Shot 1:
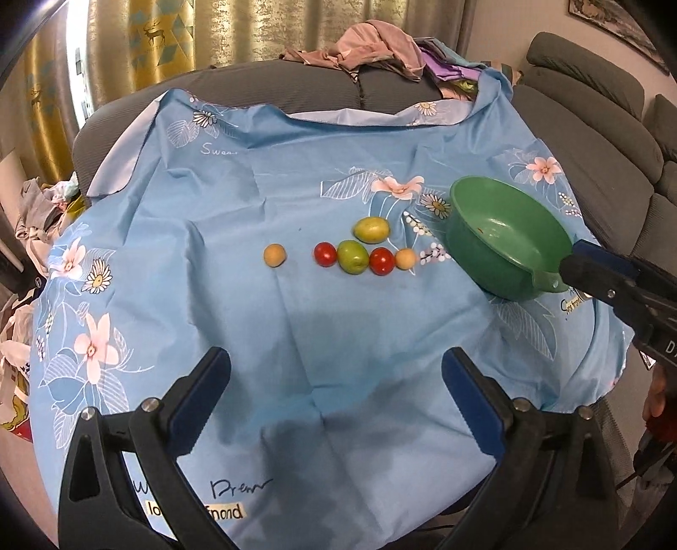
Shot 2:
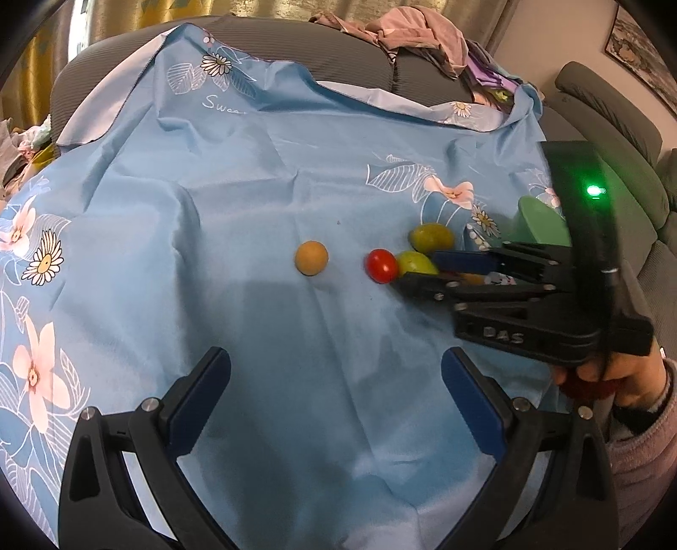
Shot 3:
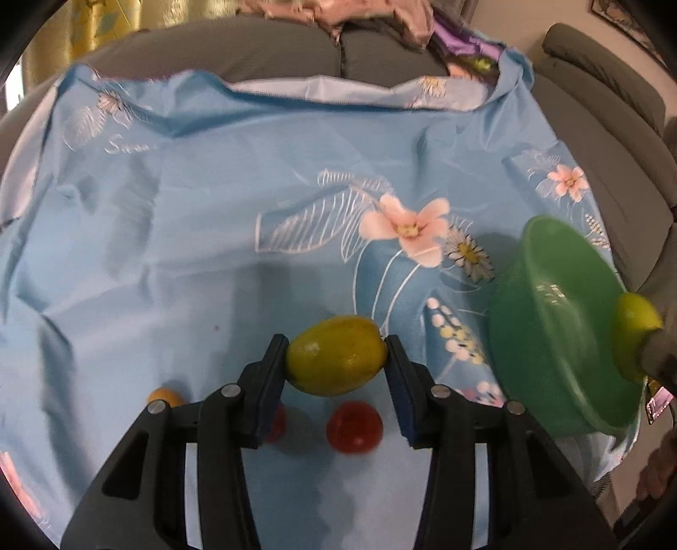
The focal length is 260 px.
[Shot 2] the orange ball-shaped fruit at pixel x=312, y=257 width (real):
1.1 in
